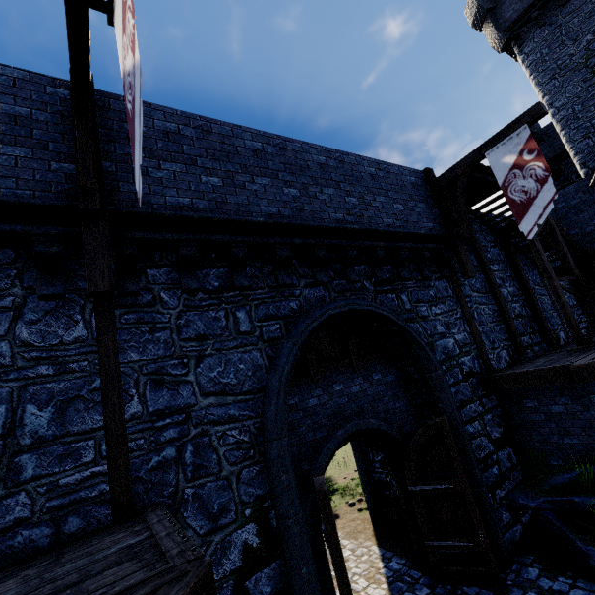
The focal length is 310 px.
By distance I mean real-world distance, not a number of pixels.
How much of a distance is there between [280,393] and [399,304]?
453 cm

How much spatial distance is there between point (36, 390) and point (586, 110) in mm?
22593

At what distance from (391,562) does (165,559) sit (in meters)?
8.42

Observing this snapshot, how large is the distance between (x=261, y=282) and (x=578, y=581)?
8.63 m

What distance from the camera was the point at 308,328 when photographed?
6.50 meters

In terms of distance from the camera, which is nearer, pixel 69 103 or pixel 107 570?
pixel 107 570

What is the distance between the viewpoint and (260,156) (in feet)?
23.4

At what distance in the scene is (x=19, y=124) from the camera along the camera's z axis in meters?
4.72

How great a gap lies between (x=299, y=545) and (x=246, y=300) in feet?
13.9

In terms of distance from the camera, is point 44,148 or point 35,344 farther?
point 44,148

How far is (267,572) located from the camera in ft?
15.8

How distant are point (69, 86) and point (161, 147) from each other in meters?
1.64

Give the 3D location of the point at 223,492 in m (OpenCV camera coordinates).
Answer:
(-1.16, 3.05, 4.90)

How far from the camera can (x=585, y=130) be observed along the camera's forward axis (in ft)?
49.5

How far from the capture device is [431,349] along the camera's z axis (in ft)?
28.3

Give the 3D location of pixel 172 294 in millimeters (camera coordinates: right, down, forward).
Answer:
(-2216, -52, 5558)

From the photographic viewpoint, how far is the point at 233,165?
665 centimetres

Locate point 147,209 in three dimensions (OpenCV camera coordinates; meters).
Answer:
(-2.53, -1.47, 5.26)

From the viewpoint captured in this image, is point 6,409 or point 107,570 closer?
point 107,570

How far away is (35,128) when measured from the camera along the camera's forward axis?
190 inches

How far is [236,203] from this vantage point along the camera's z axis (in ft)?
20.9

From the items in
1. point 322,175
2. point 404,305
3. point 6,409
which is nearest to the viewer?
point 6,409

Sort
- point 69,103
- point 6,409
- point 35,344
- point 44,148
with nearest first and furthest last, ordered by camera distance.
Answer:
point 6,409 < point 35,344 < point 44,148 < point 69,103
